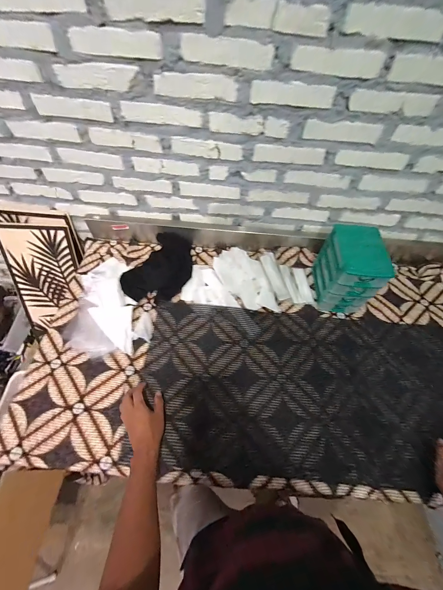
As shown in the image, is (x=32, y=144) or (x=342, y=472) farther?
(x=32, y=144)

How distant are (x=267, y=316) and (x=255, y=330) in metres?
0.067

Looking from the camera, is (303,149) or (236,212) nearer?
(303,149)

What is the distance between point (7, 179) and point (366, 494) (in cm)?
137.5

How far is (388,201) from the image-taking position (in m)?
0.755

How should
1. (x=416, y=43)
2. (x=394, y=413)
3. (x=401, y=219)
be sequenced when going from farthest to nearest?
(x=401, y=219) > (x=394, y=413) > (x=416, y=43)

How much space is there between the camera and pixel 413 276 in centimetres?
92.2

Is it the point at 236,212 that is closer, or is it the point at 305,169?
the point at 305,169

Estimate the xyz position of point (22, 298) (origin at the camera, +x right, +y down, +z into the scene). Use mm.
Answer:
(-912, 15, 1116)

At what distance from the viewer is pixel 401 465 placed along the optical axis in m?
0.582

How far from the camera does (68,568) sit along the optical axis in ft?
3.585

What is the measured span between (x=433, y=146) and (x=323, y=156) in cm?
27.1

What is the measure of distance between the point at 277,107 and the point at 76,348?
83.9 centimetres

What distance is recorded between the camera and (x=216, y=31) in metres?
0.484

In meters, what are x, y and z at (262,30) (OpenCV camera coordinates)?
(0.081, -0.519, 0.477)

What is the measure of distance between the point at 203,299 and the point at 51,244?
684mm

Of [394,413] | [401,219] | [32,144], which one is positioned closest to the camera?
[394,413]

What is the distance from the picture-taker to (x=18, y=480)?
2.210 feet

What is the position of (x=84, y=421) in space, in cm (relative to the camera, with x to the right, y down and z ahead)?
(-34.5, 31.9, 61.1)

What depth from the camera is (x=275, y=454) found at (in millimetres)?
590

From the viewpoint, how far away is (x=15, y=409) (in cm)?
62.1

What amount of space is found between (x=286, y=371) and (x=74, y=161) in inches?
35.37

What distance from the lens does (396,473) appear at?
1.893 feet
